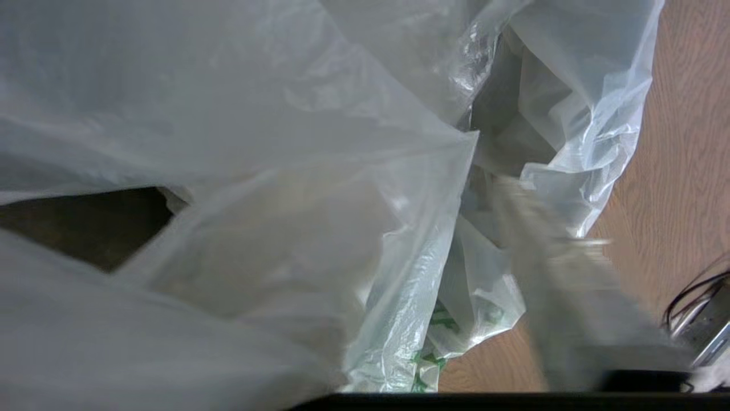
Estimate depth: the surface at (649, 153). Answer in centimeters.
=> ~55.5 cm.
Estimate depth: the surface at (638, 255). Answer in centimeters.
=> ~66.0 cm.
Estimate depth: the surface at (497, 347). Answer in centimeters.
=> ~68.9 cm.
